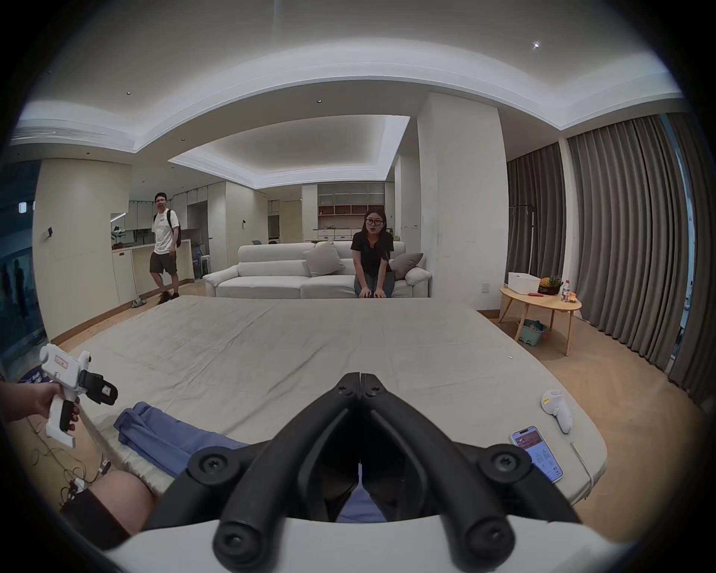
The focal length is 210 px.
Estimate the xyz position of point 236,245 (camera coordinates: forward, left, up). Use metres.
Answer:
(5.019, 3.222, 1.100)

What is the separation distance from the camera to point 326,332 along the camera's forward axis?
0.786 meters

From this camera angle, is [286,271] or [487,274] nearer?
[487,274]

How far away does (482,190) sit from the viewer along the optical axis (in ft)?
5.516

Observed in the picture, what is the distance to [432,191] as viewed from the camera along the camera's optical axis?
1868 mm

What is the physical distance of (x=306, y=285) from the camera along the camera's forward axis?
85.99 inches

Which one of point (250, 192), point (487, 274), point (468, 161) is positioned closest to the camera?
point (468, 161)

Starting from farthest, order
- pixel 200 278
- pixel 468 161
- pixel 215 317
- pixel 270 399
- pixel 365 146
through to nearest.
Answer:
pixel 200 278 → pixel 365 146 → pixel 468 161 → pixel 215 317 → pixel 270 399

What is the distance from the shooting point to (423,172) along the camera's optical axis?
6.814ft

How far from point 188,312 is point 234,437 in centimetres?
96.8

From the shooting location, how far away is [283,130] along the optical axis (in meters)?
2.669

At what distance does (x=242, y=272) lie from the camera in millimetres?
2671

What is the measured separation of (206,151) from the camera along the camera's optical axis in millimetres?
2742

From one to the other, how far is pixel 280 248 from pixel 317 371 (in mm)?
2483

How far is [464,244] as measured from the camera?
182.5 centimetres

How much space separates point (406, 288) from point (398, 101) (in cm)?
205.7

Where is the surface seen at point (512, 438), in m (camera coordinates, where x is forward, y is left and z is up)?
(0.278, -0.311, -0.306)

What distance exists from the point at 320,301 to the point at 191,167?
159.31 inches

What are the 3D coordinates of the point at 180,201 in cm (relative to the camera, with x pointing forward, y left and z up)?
(423.1, 494.2, 238.5)

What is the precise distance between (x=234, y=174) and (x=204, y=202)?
1.194 meters

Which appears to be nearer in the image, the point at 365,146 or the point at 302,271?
the point at 302,271

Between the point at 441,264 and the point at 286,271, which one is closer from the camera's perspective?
the point at 441,264

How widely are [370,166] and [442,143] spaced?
3.682 metres
